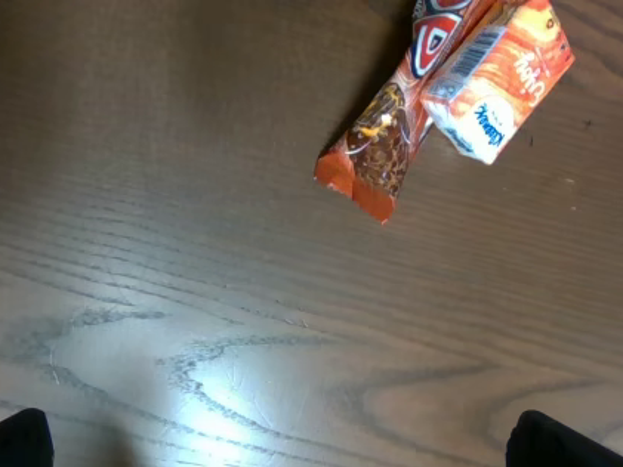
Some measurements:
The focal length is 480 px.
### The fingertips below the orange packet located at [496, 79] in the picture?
yes

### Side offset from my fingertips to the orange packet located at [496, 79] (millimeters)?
right 108 mm

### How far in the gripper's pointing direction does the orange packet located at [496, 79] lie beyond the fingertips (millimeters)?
180 mm

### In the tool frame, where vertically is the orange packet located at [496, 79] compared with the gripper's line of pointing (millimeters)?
up 52 mm

